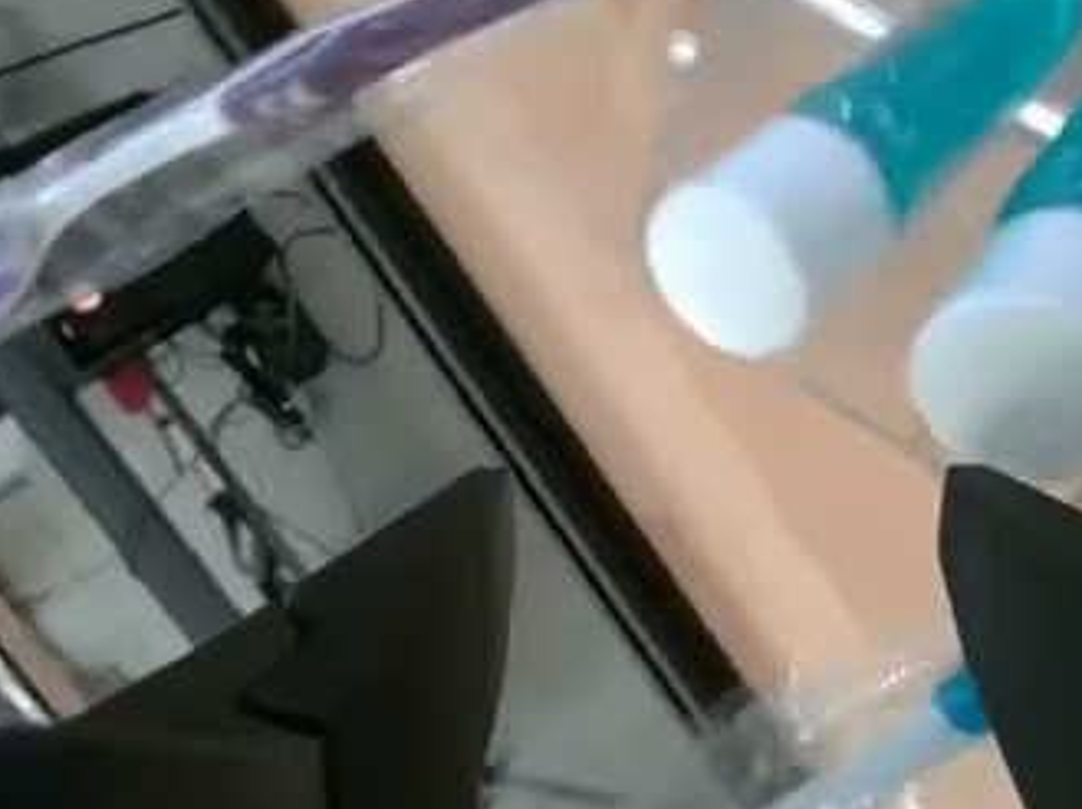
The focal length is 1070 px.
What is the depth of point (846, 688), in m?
0.313
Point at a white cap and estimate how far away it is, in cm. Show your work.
Location: (771, 228)
Edge pixels: (680, 318), (857, 142)
Span in pixels = sqrt((857 - 680)^2 + (318 - 142)^2) = 250 px
Physical span ≈ 2.8 cm
Distance from the camera = focal length * physical span / span in pixels = 1070 * 2.8 / 250 = 12.0 cm
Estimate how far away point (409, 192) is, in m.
0.320
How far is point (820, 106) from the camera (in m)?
0.126
